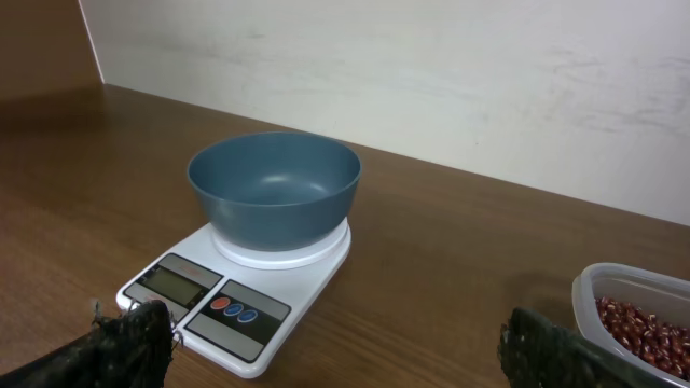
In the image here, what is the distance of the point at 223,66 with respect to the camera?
748mm

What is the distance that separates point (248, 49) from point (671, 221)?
30.42 inches

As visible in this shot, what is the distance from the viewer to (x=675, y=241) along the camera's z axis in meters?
0.46

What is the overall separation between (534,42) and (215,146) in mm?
454

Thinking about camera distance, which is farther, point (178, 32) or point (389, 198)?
point (178, 32)

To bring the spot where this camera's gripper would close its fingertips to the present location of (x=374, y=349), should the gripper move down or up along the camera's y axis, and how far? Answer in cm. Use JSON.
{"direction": "down", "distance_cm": 9.4}

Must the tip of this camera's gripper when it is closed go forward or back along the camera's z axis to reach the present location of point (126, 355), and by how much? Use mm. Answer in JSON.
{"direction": "back", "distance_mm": 19}

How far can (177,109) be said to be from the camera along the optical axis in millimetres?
796

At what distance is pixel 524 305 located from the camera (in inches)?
13.49

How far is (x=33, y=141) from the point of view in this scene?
0.59 m

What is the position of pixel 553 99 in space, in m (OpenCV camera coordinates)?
(0.310, -0.137, 0.509)

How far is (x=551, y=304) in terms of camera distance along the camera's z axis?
34.7 cm

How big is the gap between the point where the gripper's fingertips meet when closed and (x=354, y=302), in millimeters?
246

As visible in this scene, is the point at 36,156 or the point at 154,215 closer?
the point at 154,215

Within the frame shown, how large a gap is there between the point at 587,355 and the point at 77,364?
0.311 ft

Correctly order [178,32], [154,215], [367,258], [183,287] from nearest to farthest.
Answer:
[183,287]
[367,258]
[154,215]
[178,32]

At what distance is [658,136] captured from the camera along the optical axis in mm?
474

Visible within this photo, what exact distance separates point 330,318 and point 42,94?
0.94 m

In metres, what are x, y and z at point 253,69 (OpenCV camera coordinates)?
(-0.181, -0.254, 0.717)

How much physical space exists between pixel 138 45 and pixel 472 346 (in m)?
0.94

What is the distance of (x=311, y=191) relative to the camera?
418mm

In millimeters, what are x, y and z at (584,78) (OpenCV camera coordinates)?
(338, -161, 483)

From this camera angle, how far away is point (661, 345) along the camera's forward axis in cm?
25.5

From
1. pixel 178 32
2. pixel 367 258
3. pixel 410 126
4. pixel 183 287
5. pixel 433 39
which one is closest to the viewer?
pixel 183 287

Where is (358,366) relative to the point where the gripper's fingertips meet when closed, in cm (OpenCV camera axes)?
(1.3, 10.2, 17.9)

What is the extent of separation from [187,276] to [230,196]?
10.4 centimetres

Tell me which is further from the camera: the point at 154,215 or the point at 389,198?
the point at 389,198
